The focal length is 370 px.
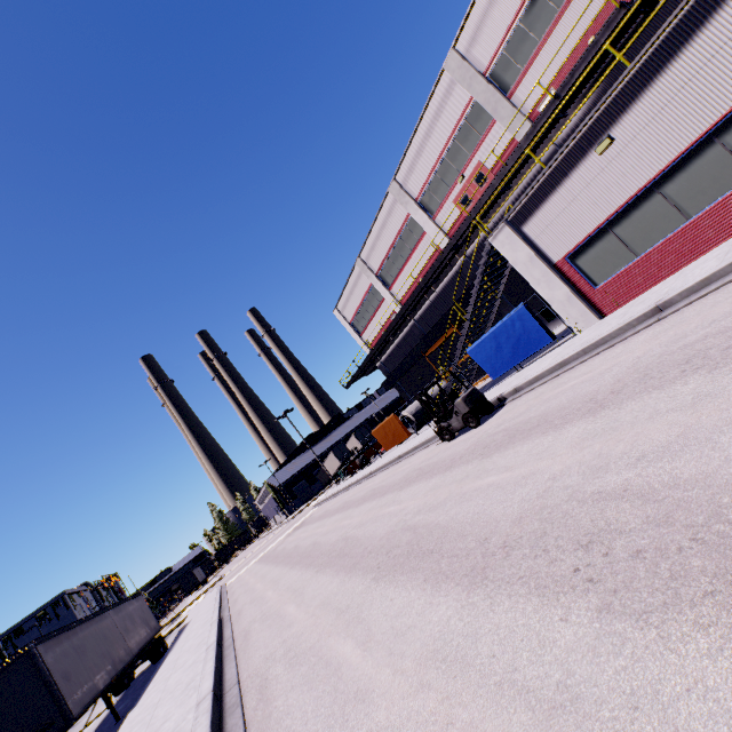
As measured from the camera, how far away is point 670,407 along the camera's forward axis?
461 cm

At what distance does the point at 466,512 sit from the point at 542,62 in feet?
68.5

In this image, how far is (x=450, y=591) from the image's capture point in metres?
4.52

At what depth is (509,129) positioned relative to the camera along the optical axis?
19219mm

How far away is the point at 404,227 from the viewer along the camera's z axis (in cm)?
2759

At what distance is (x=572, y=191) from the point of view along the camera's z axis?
11.7m

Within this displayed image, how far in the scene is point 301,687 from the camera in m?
5.09

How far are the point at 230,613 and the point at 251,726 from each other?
1303 cm

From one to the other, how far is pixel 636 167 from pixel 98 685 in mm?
24991

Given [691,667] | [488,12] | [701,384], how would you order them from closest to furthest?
[691,667], [701,384], [488,12]

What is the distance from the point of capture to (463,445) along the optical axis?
11.9 metres

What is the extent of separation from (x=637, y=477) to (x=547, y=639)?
1995 mm

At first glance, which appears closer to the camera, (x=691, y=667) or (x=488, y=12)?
(x=691, y=667)

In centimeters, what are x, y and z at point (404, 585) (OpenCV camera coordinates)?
(59, 338, 566)

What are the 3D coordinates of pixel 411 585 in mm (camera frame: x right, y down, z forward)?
(676, 3280, 5480)

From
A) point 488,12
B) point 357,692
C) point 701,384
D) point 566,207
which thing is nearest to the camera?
point 357,692

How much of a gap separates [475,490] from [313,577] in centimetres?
622

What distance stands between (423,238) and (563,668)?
27.0 m

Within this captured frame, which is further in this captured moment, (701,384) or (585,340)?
(585,340)

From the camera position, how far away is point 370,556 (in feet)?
27.5

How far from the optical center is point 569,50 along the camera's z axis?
16.2 metres

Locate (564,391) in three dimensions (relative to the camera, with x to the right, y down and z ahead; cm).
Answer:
(480, 62, 886)

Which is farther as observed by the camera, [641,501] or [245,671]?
[245,671]
